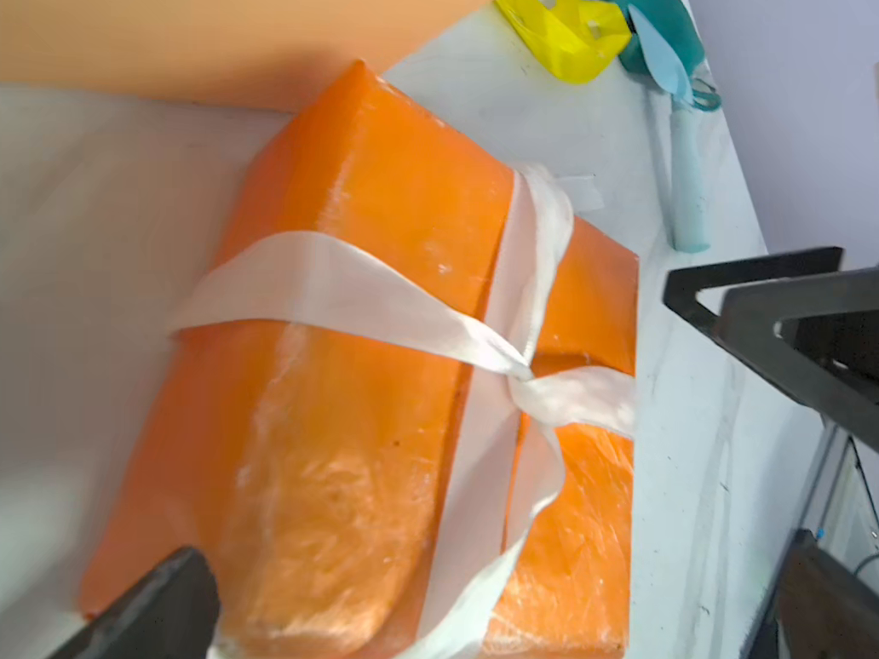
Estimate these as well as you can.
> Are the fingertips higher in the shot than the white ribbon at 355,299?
no
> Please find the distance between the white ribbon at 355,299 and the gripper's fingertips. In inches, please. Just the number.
2.6
